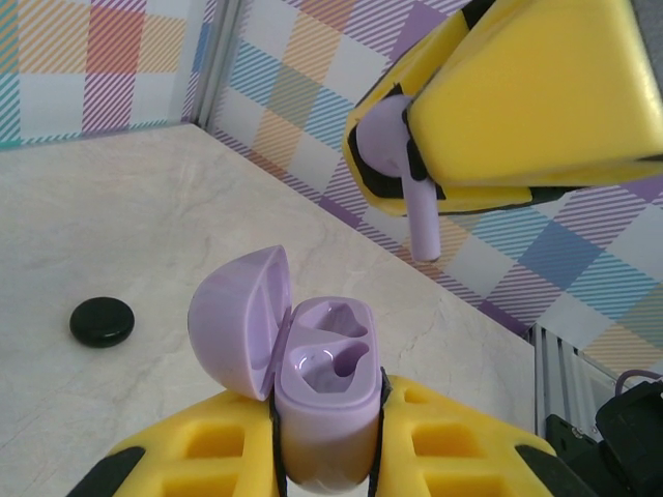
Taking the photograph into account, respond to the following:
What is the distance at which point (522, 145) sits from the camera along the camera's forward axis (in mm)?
67

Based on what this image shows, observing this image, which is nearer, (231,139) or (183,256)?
(183,256)

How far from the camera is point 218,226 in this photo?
0.54 metres

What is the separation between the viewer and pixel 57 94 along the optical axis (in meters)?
0.54

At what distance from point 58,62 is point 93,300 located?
0.36 meters

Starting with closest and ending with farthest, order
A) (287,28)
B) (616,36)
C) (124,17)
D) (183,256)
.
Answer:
(616,36) < (183,256) < (124,17) < (287,28)

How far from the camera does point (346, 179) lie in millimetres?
753

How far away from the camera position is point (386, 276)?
0.62m

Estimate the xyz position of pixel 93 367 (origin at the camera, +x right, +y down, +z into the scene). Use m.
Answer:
(-0.187, 0.095, 0.325)

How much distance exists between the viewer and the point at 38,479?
0.26 metres

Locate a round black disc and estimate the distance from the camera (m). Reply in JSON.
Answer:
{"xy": [103, 321], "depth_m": 0.340}

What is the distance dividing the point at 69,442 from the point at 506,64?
0.34 metres

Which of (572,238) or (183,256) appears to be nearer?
(183,256)

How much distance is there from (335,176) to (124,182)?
1.200 ft

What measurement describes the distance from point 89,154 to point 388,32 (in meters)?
0.48

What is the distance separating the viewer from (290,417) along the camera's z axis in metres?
0.07

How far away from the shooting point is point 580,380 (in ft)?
2.00

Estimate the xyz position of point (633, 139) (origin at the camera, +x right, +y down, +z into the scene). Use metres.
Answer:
(0.049, -0.018, 0.064)
